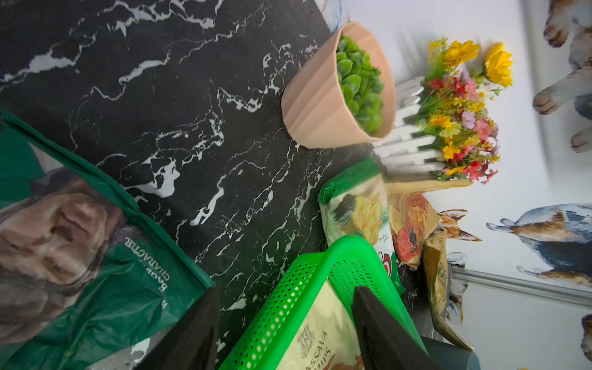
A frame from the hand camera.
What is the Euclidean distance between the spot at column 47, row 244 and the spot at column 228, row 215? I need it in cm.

about 14.7 centimeters

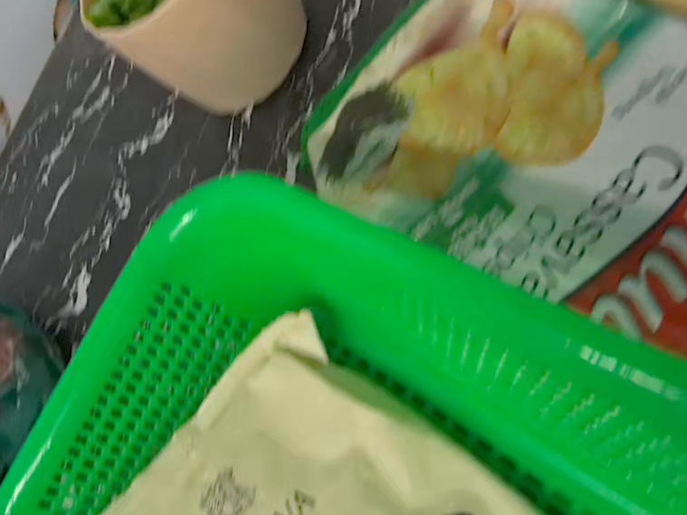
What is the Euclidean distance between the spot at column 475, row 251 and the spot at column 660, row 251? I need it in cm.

about 7.8 centimeters

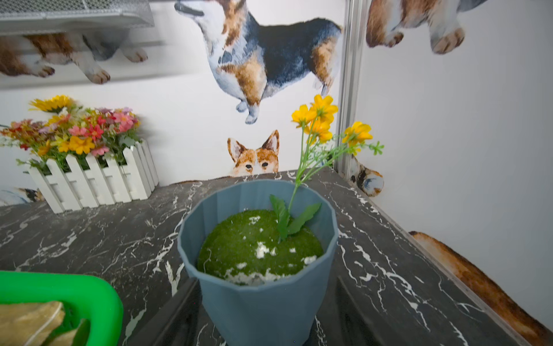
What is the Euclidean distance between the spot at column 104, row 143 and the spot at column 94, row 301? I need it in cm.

about 36.2 centimeters

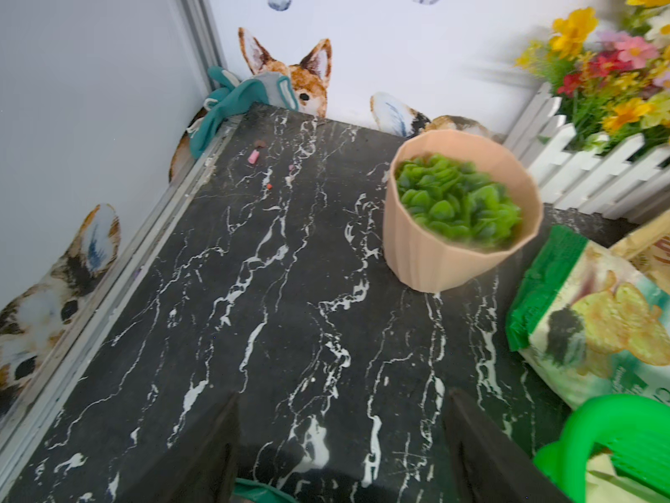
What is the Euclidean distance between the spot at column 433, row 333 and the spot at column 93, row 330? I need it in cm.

about 36.8 centimeters

